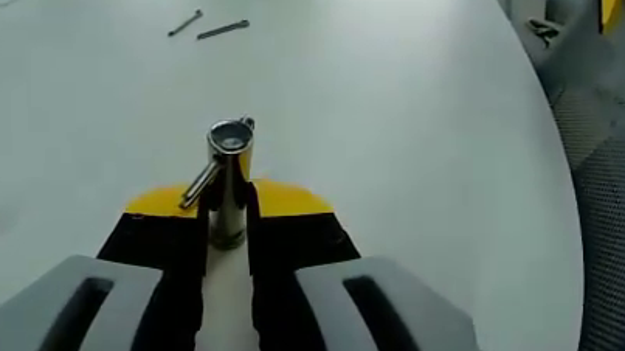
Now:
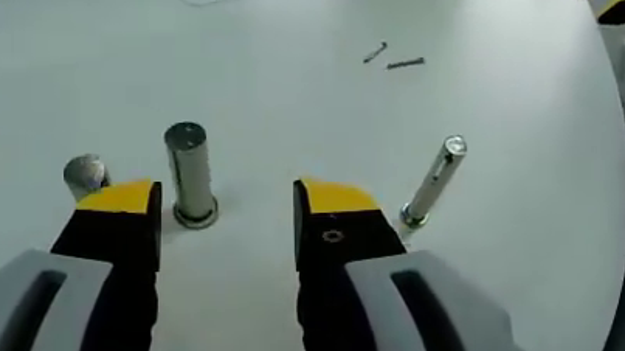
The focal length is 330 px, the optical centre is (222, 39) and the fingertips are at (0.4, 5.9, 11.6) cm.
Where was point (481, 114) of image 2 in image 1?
[333, 74]
